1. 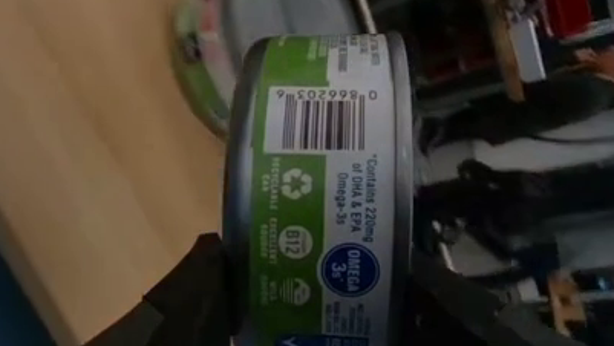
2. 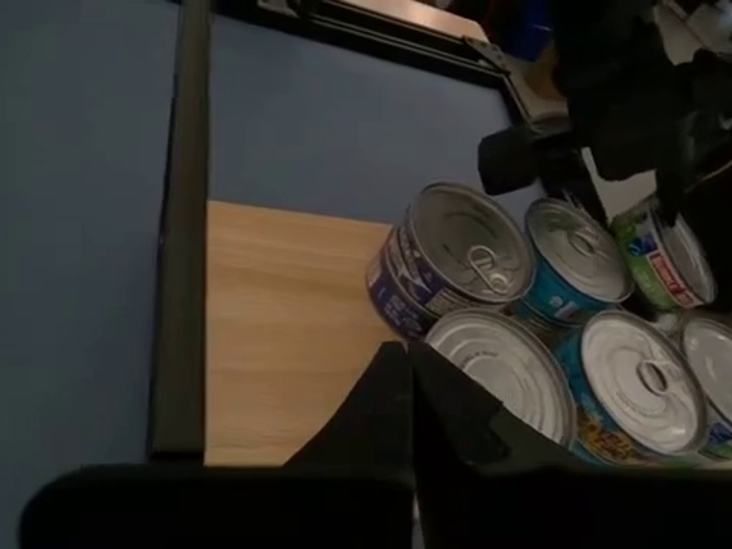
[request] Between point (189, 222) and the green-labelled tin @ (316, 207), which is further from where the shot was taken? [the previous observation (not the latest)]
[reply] The farther one is point (189, 222).
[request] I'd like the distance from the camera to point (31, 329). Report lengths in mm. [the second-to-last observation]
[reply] 186 millimeters from the camera.
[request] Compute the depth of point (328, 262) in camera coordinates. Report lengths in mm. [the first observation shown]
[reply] Roughly 89 millimeters.
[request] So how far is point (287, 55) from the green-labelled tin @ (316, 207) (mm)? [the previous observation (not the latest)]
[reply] Around 33 millimeters.
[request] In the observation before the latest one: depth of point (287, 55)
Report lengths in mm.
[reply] Looks like 101 millimeters.
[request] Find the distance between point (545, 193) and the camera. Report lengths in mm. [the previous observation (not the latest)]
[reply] Somewhere near 628 millimeters.
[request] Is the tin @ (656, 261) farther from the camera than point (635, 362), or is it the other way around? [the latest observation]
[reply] The tin @ (656, 261) is the more distant one.
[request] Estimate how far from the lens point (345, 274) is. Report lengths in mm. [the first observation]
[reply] About 90 millimeters.
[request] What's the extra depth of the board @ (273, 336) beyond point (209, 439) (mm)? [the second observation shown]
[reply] That's about 46 millimeters.
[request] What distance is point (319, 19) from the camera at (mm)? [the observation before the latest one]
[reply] It's about 251 millimeters away.
